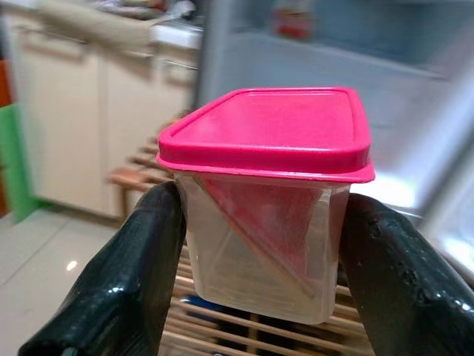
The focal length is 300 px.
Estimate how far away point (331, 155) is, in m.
0.071
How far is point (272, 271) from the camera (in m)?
0.102
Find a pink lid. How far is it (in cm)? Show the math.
Location: (266, 133)
Edge pixels: (159, 134), (369, 134)
Span in the image = 369 − 159 = 210 px
Real span ≈ 5.9 cm
Depth = focal length × real span / span in the image = 300 × 5.9 / 210 = 8.4 cm
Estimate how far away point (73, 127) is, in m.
0.965
